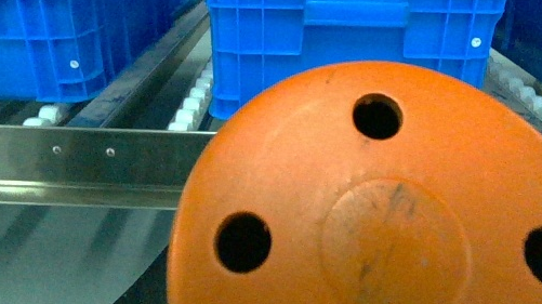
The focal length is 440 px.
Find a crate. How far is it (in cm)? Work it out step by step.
Position in the image: (293, 10)
Endpoints: (213, 34), (500, 16)
Apparent span = √((500 - 213)² + (34 - 16)²) = 288 px
Actual span ≈ 30.1 cm
Distance from the camera = focal length · actual span / apparent span = 440 · 30.1 / 288 = 46.0 cm
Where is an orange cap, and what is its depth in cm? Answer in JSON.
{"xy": [373, 202], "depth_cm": 7.0}
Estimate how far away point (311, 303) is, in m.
0.065
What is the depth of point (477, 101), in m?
0.080
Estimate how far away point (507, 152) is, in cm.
7.3
